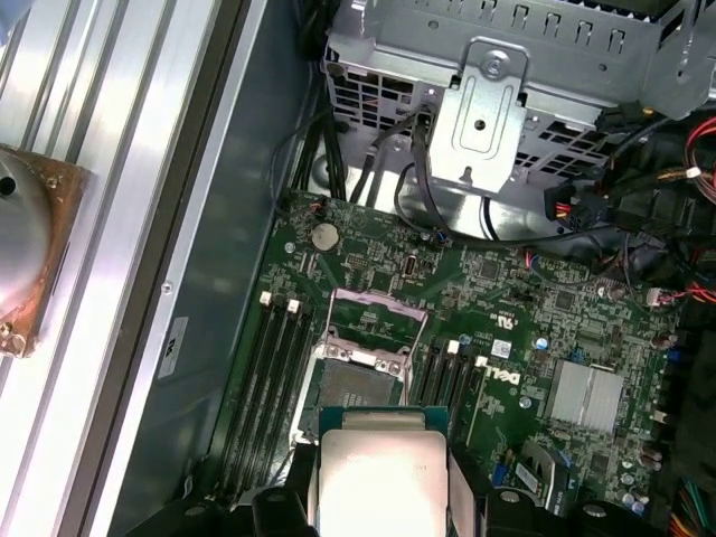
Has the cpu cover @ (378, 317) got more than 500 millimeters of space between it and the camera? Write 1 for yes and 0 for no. 0
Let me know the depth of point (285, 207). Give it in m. Point (285, 207) sits about 0.330 meters away.
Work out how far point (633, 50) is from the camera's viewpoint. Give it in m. Approximately 0.248 meters.
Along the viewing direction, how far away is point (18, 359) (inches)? It's about 13.7 inches away.
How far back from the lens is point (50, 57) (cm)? 36.8 centimeters, roughly.
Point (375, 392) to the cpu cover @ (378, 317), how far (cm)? Roughly 5.4 centimeters in a straight line.
